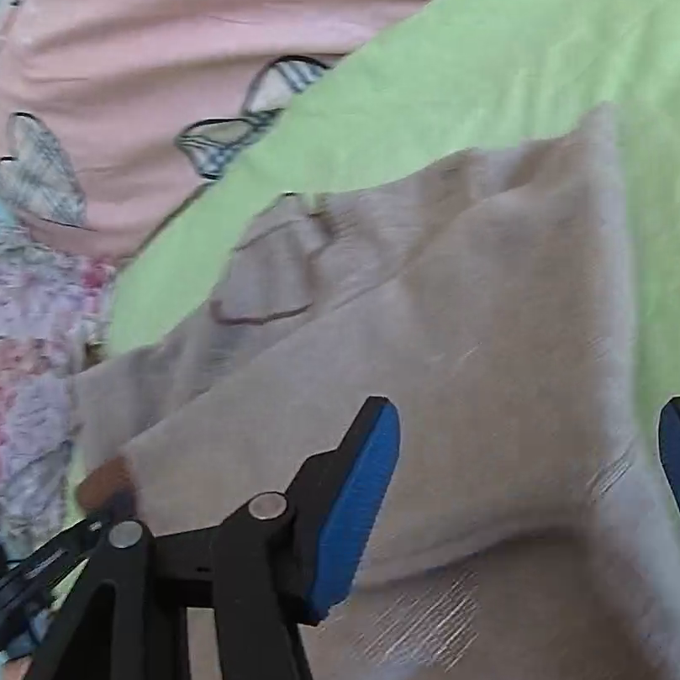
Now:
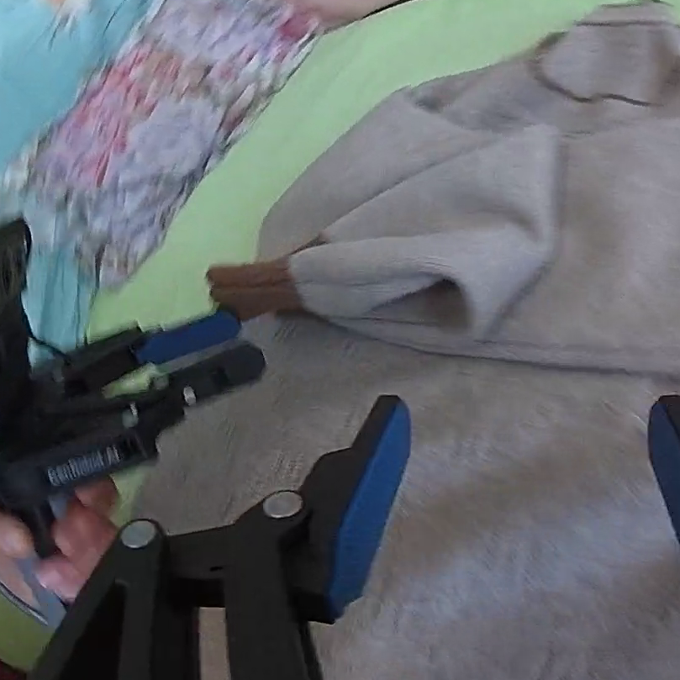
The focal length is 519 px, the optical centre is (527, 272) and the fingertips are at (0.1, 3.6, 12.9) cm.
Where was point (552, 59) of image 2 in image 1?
[228, 294]
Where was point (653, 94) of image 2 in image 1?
[304, 296]
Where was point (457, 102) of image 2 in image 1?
[184, 357]
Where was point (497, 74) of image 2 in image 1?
[196, 324]
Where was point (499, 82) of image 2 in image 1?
[201, 331]
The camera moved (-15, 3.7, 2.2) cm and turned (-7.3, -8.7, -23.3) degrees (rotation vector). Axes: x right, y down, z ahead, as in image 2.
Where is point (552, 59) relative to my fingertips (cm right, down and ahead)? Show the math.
Same point in image 1: (228, 294)
Lens distortion: too large to triangulate
Depth by eye ~ 29.6 cm
Right of the camera ~ 1.5 cm
Down from the camera ~ -12.9 cm
Offset = (right, down, depth) - fingertips = (1.5, -12.9, 29.6) - (0.1, 3.6, 12.9) = (1.4, -16.5, 16.7) cm
Between the fingers? no
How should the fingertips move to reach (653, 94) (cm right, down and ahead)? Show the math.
Same point in image 1: (304, 296)
Lens distortion: too large to triangulate
Depth by eye ~ 27.9 cm
Right of the camera ~ 7.2 cm
Down from the camera ~ -10.2 cm
Offset = (right, down, depth) - fingertips = (7.2, -10.2, 27.9) - (0.1, 3.6, 12.9) = (7.1, -13.8, 15.0) cm
Between the fingers? no
